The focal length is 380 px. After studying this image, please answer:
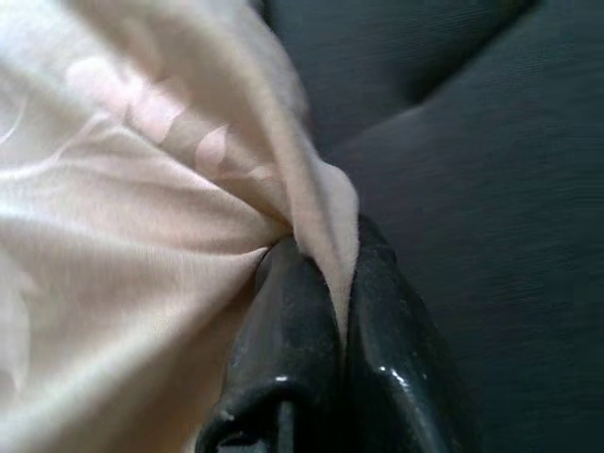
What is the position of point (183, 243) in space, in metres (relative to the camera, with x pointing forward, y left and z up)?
(0.086, 0.027, -0.005)

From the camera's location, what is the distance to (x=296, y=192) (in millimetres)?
72

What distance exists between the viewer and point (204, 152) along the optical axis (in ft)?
0.296

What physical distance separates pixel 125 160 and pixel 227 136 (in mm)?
26

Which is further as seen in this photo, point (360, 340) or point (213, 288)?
point (213, 288)

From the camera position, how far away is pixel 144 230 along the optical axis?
0.086m

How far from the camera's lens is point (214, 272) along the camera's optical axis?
3.27 inches

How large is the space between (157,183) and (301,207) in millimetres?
40

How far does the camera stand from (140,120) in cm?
9.2

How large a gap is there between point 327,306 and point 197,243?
0.127 ft

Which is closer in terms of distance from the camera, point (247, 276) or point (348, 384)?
point (348, 384)

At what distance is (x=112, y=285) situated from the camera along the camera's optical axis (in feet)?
0.267

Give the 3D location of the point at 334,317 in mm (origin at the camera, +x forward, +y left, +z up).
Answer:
(61, -5, -15)

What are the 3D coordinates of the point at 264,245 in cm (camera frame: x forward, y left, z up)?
(8.7, 0.8, -0.5)

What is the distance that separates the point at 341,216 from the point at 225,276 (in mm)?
30

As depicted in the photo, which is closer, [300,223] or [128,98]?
[300,223]

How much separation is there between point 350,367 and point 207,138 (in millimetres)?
61

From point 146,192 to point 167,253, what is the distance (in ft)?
0.053

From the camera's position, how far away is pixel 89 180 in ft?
0.297

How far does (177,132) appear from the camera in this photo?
9.2 cm

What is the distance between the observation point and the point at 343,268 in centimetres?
6.4
